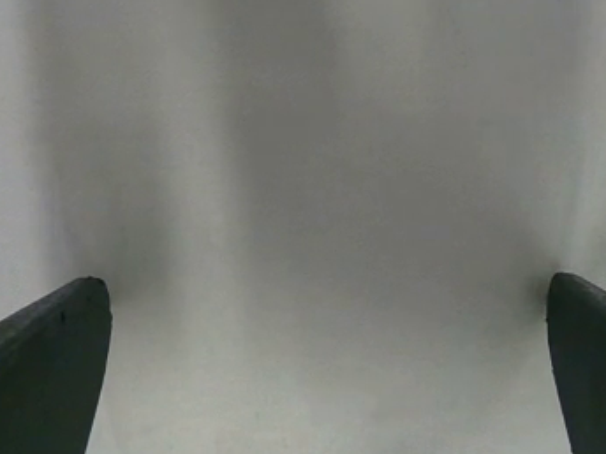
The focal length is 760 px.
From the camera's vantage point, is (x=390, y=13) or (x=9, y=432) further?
(x=390, y=13)

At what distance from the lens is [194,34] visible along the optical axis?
5.53 inches

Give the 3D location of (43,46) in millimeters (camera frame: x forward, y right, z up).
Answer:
(147, -50, 35)

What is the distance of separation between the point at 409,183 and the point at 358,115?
1.7 cm

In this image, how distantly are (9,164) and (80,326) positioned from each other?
46 mm

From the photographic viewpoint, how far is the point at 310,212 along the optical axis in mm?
151

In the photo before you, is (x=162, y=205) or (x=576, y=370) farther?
(x=162, y=205)

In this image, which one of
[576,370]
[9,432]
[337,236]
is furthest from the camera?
[337,236]

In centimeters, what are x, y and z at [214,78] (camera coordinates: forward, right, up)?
(14.3, -1.7, 2.8)

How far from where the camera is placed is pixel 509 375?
160mm

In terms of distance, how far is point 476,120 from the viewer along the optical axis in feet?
0.451

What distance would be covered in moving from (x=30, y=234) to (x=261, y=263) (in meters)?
0.051

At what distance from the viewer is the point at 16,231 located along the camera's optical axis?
0.167 m

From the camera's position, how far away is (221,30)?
0.457 feet

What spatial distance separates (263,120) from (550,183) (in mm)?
55

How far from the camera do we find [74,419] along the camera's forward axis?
0.131m

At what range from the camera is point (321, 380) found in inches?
6.65

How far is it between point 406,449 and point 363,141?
0.074m

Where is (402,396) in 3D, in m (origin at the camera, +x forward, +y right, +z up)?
(0.167, 0.022, -0.037)

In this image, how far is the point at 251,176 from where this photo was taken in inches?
5.93

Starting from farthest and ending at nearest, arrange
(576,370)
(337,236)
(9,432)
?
(337,236) > (576,370) > (9,432)

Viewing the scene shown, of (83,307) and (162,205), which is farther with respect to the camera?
(162,205)
